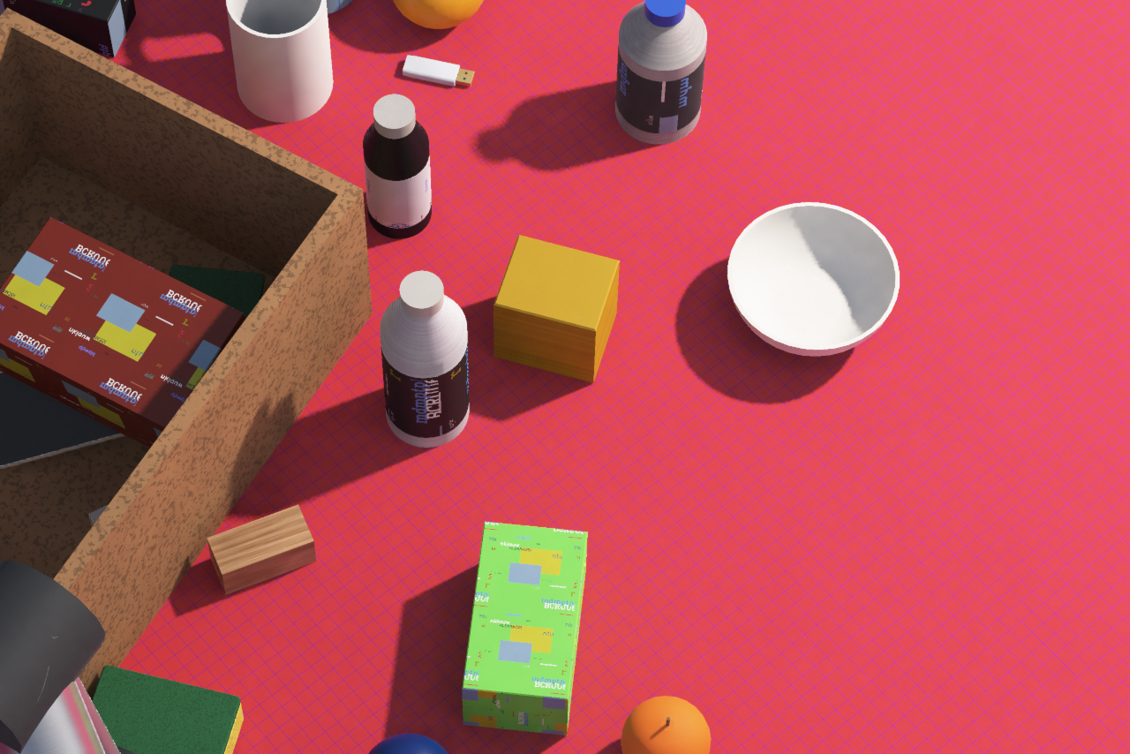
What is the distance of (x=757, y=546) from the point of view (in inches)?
89.69

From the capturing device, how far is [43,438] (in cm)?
229.0

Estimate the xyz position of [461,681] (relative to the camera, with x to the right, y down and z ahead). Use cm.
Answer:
(-7.2, 21.1, 222.4)

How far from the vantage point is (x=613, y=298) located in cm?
232.5

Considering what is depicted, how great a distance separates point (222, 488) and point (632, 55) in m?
0.44

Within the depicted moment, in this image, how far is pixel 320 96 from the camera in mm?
2444

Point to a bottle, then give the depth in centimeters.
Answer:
(397, 169), 231.8 centimeters

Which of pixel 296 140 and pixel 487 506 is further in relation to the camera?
pixel 296 140

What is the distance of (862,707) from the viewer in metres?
2.22

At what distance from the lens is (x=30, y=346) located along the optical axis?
2.23m

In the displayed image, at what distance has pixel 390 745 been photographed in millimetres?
2134

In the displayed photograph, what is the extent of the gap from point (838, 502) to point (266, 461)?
0.41 m

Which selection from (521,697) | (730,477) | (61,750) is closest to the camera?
(61,750)

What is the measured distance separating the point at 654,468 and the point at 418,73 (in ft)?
1.25

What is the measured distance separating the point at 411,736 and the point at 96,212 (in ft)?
1.68

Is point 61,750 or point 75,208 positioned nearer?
point 61,750

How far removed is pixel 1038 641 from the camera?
88.38 inches

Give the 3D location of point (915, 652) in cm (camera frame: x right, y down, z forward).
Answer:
(24.5, 19.3, 223.9)
